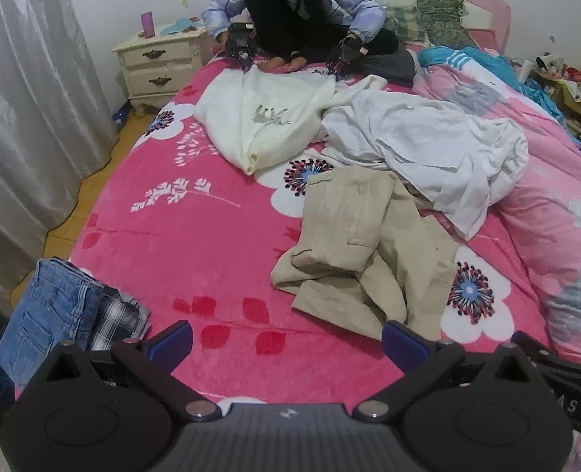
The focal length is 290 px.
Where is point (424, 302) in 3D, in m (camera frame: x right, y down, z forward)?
(0.219, 0.105, 0.437)

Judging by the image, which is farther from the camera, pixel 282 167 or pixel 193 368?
pixel 282 167

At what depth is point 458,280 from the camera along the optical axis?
0.499 meters

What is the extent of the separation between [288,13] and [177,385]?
1219 millimetres

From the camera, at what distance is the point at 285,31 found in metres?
0.927

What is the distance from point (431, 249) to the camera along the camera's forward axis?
1.432ft

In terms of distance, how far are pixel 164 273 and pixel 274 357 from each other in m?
0.244

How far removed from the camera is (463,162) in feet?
1.795

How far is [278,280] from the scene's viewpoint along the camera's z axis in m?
0.478

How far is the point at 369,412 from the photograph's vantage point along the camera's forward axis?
5.7cm

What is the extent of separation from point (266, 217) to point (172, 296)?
233 mm

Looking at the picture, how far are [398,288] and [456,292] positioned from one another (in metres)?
0.163

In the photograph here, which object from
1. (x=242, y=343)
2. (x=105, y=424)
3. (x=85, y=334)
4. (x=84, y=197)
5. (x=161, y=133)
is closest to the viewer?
(x=105, y=424)

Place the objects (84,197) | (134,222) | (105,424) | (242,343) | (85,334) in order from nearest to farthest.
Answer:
(105,424), (85,334), (242,343), (134,222), (84,197)

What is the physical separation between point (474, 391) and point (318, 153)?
0.674 metres

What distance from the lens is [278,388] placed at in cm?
39.1

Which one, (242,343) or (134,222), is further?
(134,222)

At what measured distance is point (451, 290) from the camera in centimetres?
48.5

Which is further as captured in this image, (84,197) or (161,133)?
(84,197)

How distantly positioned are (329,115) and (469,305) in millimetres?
536

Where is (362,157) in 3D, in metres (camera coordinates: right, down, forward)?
(0.165, -0.184, 0.650)

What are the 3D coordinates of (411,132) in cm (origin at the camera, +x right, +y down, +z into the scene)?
(27.8, -24.5, 61.6)

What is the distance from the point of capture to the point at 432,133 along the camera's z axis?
596 mm
